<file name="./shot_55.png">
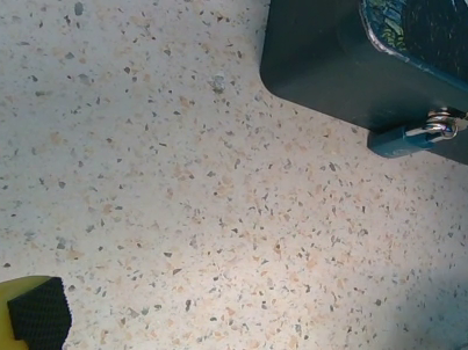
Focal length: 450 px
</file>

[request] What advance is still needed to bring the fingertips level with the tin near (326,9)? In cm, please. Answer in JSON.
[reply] {"answer_cm": 11}
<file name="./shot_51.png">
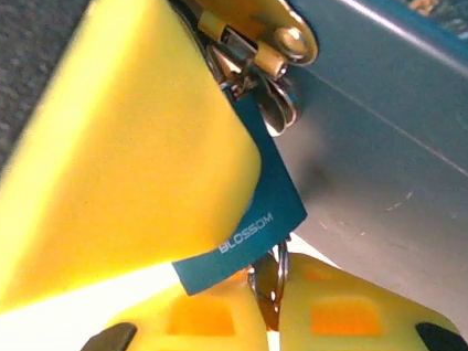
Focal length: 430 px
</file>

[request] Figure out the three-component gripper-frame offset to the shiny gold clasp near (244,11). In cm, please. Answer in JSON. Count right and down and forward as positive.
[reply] {"right_cm": 0, "down_cm": -6, "forward_cm": 0}
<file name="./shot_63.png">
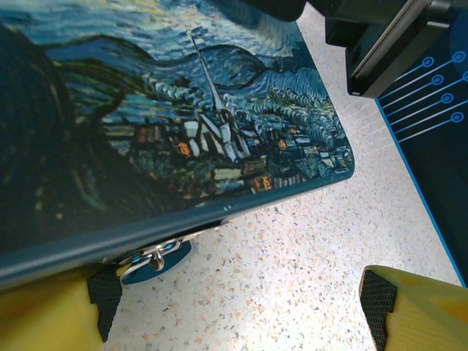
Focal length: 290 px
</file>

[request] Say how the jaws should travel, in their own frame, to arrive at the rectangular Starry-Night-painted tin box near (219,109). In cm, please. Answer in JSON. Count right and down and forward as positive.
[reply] {"right_cm": 0, "down_cm": -6, "forward_cm": 0}
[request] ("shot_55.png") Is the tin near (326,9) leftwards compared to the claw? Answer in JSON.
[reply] {"answer": false}
